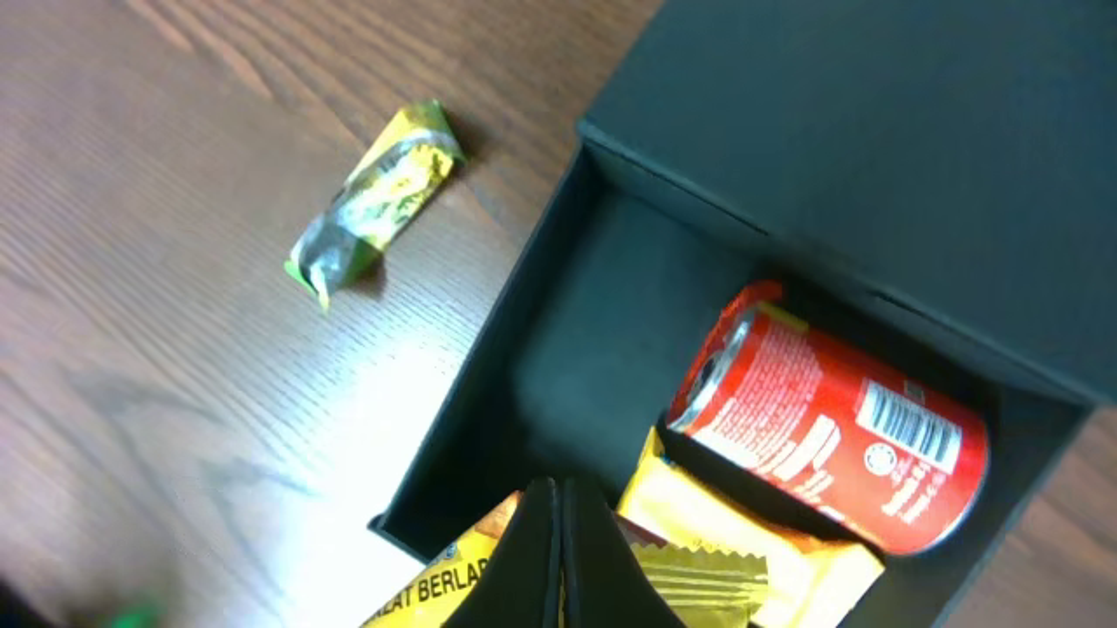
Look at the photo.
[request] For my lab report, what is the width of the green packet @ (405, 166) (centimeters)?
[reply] 3.7 centimeters
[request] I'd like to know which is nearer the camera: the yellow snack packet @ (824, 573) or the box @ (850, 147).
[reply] The box
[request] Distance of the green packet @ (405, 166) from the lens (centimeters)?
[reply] 27.4 centimeters
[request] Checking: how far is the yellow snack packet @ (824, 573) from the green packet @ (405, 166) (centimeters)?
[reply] 26.4 centimeters
